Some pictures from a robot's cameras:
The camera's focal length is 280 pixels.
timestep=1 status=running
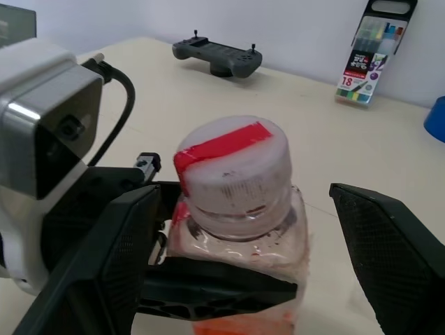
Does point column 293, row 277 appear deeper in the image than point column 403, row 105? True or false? False
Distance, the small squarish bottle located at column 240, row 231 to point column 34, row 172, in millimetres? Roughly 73 mm.
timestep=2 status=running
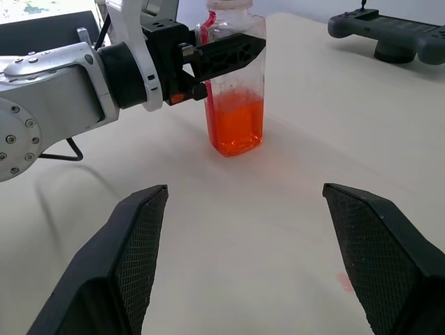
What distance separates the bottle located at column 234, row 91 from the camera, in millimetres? I'd estimate 263 mm.
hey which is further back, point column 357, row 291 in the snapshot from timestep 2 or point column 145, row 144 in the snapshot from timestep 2 That would be point column 145, row 144 in the snapshot from timestep 2.
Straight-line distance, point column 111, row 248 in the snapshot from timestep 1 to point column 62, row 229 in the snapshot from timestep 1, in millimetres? They're about 65 mm apart.
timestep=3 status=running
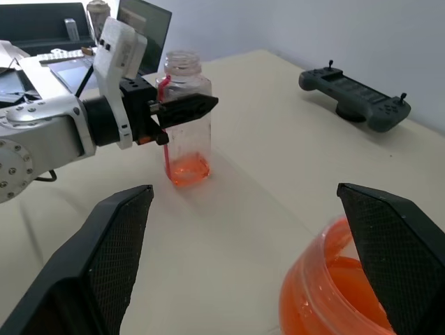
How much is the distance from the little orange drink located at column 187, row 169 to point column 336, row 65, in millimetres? Around 488 mm.
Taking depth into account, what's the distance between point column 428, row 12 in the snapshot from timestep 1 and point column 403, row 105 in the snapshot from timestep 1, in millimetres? Close to 165 mm.
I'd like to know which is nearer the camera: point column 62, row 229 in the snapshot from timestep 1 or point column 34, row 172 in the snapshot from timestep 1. Should be point column 34, row 172 in the snapshot from timestep 1.
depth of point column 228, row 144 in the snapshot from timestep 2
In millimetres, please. It's about 305 mm away.
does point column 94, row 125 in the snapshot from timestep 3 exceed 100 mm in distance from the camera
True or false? True
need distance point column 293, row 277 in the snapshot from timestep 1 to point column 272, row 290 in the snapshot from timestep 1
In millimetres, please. It's about 9 mm.
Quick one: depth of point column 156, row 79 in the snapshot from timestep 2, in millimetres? Close to 216 mm.
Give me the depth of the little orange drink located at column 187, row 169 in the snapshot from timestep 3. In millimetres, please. 362 mm, roughly.
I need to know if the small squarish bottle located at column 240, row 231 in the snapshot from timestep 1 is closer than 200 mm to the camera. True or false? True
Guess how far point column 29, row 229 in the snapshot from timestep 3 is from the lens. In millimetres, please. About 308 mm from the camera.
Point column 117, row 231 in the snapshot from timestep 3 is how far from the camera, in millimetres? It's roughly 71 mm from the lens.
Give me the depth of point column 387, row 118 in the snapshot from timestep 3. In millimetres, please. About 453 mm.
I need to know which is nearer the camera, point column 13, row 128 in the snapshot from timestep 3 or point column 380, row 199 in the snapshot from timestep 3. Point column 380, row 199 in the snapshot from timestep 3 is nearer.
